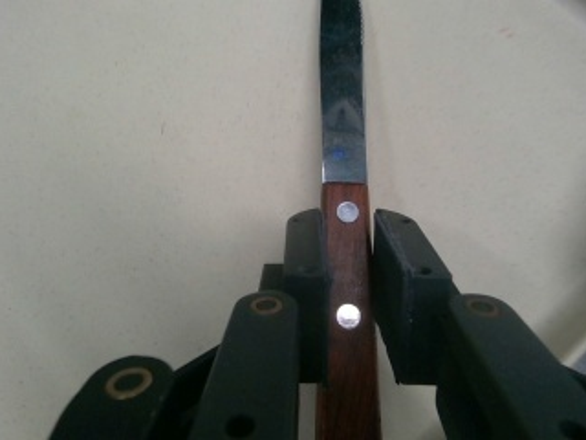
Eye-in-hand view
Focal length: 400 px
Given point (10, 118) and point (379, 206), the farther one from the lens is point (10, 118).
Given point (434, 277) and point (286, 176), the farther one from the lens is point (286, 176).
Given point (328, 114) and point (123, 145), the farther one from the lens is point (123, 145).
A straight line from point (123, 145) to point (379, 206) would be 9.0 cm long.
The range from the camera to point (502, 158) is 12.6 cm.
